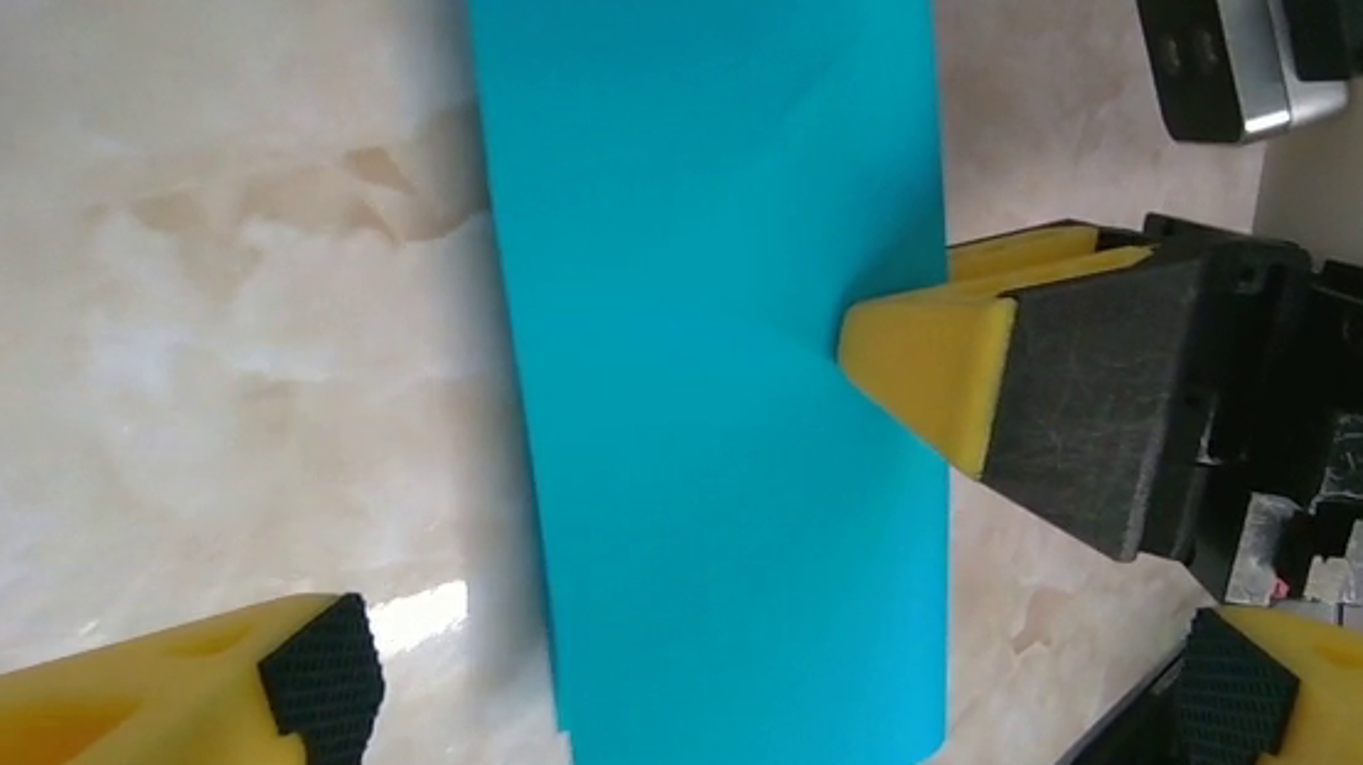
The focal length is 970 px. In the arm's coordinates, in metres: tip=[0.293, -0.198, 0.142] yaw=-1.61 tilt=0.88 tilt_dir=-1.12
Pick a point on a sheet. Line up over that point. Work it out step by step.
Sheet: pixel (714, 313)
Where the gripper would land: (284, 436)
Offset right in the picture ≈ 0.072 m
Offset up in the picture ≈ 0.022 m
Picture right, in the arm's axes = (cos(yaw), sin(yaw)) = (cos(-1.61), sin(-1.61)) = (-0.039, -0.999)
Picture up, in the arm's axes = (-sin(yaw), cos(yaw)) = (0.999, -0.039)
Move = offset right × picture right + offset up × picture up = 0.072 × (-0.039, -0.999) + 0.022 × (0.999, -0.039) = (0.019, -0.073) m
Target = tip + move = (0.293, -0.198) + (0.019, -0.073) = (0.312, -0.271) m
Length of the move = √(0.019² + (-0.073)²) = 0.075 m
Lined up to begin with (within 0.02 m)? 0.075 ≥ 0.02, so no
